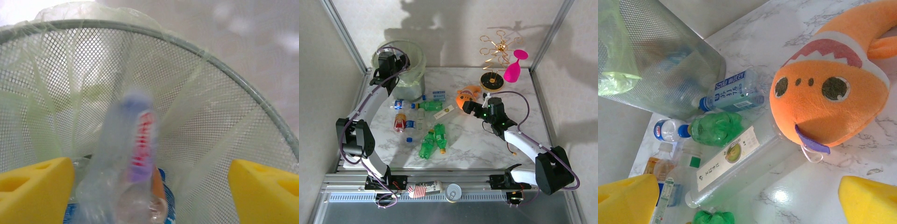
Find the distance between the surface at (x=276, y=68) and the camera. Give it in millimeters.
That's 288 mm.

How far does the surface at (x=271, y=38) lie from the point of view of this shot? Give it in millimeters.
It's 257 mm away.

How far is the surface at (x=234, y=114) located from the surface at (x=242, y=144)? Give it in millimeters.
It's about 32 mm.

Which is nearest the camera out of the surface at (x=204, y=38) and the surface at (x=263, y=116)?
I'd say the surface at (x=263, y=116).

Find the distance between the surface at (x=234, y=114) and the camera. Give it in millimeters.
Its depth is about 199 mm.

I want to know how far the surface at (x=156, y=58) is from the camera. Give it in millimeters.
The depth is 216 mm.

